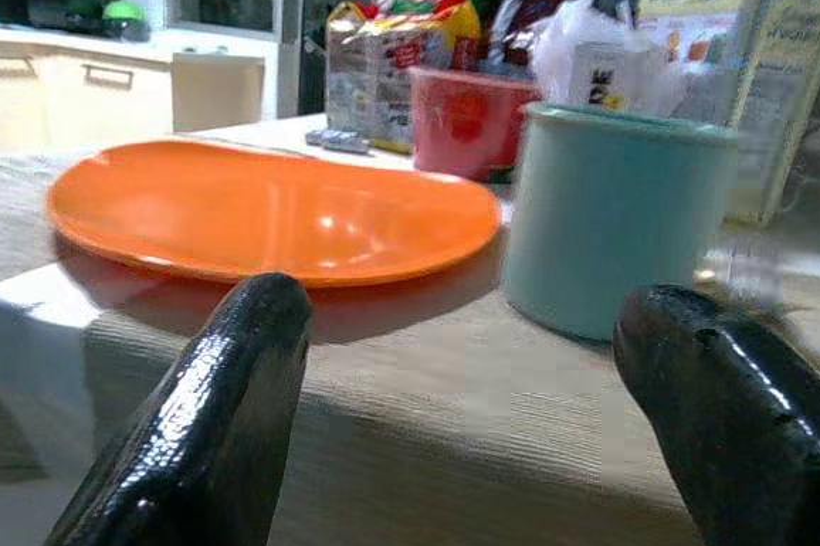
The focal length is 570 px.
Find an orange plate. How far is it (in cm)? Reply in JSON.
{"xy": [409, 214], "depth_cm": 33.8}
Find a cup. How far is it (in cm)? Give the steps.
Location: (620, 197)
Edge pixels: (514, 212), (709, 239)
Size in the image = √((709 − 514)² + (239 − 212)²) = 197 px
True size ≈ 7.4 cm
Depth = focal length × true size / size in the image = 570 × 7.4 / 197 = 21.4 cm
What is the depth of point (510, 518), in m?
0.153
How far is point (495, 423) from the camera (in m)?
0.158
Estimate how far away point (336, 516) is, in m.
0.173
